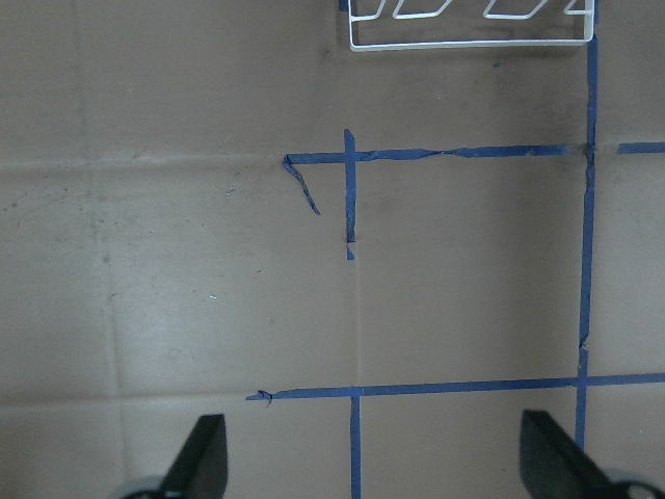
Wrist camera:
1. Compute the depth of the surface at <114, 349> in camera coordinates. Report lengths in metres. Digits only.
0.490
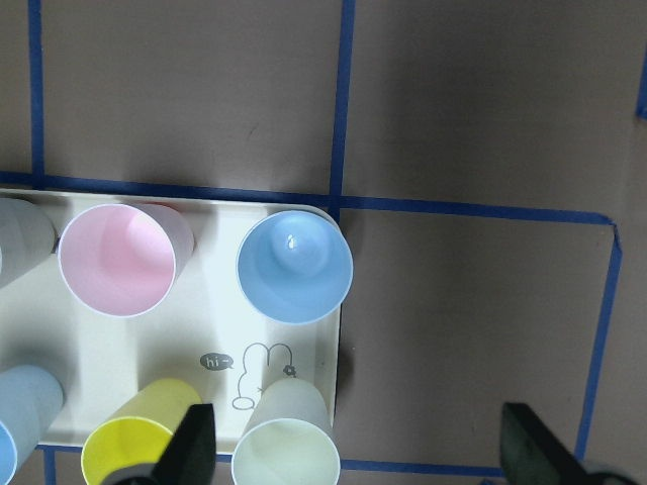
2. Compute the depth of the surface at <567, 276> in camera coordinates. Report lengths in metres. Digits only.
0.397
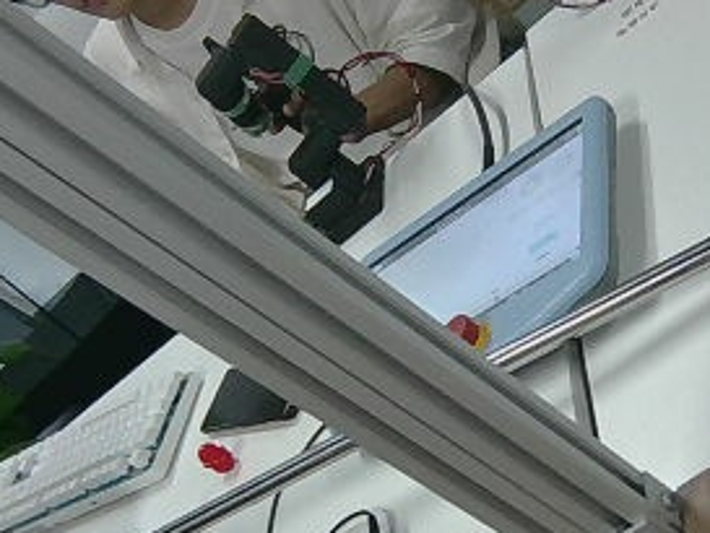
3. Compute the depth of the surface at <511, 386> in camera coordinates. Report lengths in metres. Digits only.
0.531
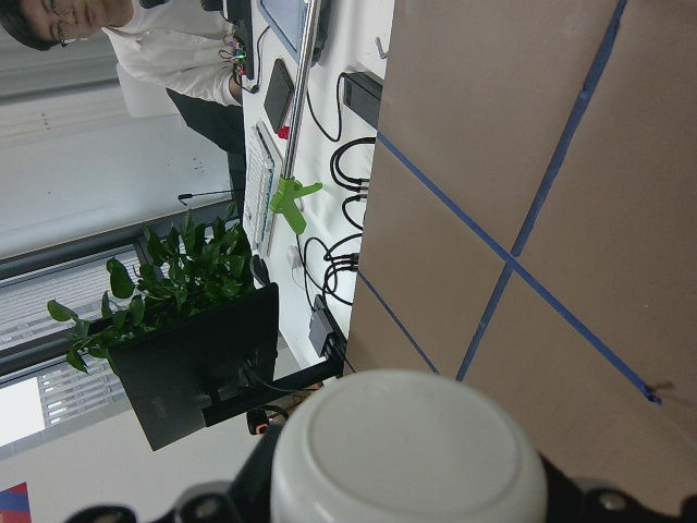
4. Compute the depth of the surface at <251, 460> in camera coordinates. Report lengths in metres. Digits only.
0.128
